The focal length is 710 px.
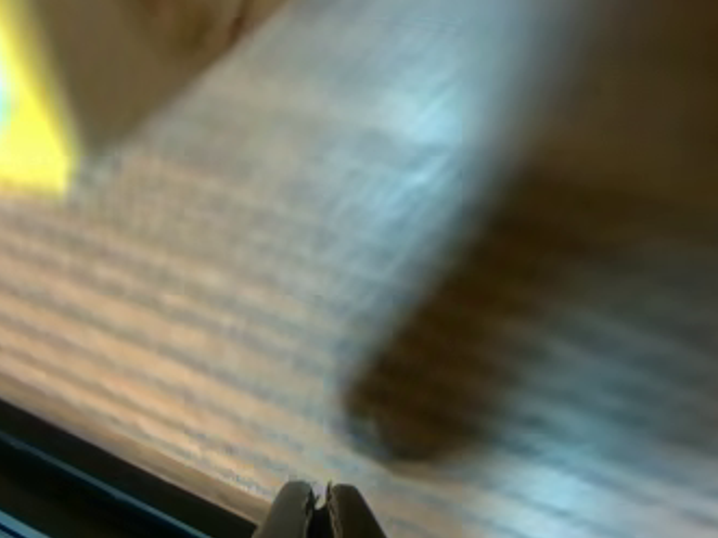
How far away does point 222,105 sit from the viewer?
2.86 inches

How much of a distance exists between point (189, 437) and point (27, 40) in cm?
9.4

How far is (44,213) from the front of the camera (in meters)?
0.10

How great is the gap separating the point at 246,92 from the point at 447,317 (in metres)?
0.03

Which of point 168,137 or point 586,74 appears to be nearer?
point 586,74

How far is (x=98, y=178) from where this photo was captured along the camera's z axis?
0.09 m

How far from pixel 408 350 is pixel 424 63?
0.118 feet

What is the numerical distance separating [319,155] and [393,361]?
0.03 m

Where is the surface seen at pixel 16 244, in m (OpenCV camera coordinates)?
(-0.053, -0.004, 0.106)

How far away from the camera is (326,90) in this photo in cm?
6.6

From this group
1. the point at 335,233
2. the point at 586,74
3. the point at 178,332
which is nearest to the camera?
the point at 586,74

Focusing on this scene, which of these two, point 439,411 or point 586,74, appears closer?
point 586,74

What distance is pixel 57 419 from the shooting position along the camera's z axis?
14.2 cm

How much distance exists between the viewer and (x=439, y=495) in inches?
3.96

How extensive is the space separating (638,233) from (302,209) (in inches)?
1.33

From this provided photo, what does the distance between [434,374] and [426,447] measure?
1.5cm

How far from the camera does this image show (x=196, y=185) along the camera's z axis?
8.2 centimetres

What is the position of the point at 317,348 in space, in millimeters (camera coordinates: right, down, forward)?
(-5, 10, 91)

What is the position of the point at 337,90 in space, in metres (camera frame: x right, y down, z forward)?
(-0.002, -0.017, 0.066)

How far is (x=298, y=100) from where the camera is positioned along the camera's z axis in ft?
0.22

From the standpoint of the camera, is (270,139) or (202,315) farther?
(202,315)

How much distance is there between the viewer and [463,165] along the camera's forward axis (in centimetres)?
6.6

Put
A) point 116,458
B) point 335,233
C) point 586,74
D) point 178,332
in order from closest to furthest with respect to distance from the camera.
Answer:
point 586,74, point 335,233, point 178,332, point 116,458
